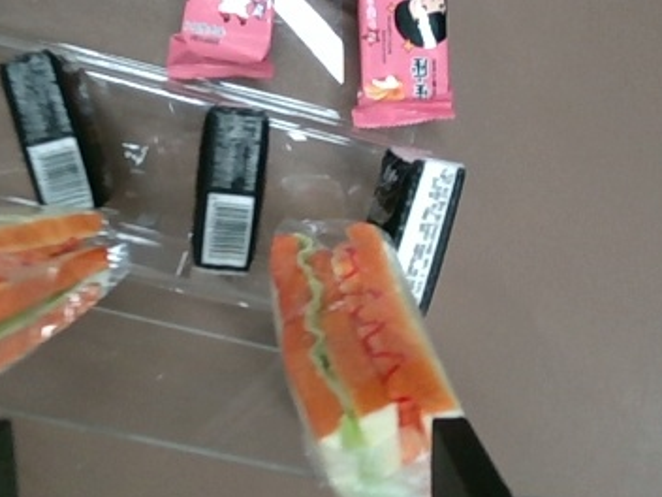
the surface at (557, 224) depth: 502mm.
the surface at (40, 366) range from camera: 468mm.
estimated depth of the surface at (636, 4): 477mm.
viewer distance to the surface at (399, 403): 234mm.
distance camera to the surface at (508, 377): 521mm.
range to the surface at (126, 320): 470mm.
